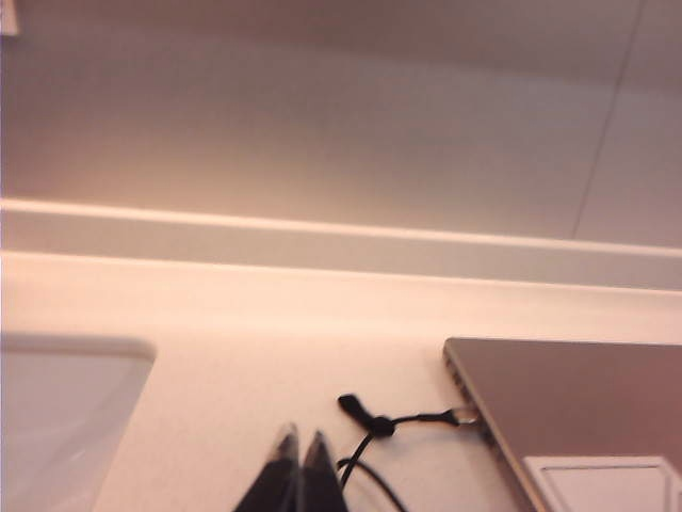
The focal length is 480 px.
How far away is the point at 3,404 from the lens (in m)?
0.307

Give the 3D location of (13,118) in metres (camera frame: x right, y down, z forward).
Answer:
(-0.320, -0.131, 0.460)

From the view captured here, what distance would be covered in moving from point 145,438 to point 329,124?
336mm

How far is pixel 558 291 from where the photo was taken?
0.572 m

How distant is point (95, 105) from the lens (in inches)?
18.25

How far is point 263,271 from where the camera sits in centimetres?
53.1

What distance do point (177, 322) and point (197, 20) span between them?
0.274 meters

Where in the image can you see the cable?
(373, 425)

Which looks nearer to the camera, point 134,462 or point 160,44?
point 134,462

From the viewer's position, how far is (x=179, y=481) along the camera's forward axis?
266 millimetres

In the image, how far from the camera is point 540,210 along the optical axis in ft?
1.857

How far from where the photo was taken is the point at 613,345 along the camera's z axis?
0.420 metres

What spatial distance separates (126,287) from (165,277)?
0.130ft

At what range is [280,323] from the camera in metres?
0.433

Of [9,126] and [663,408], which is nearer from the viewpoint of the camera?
[663,408]

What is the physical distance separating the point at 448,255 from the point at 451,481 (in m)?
0.307

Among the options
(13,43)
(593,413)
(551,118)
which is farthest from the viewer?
(551,118)

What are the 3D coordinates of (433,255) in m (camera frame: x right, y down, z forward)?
(0.096, -0.002, 0.556)
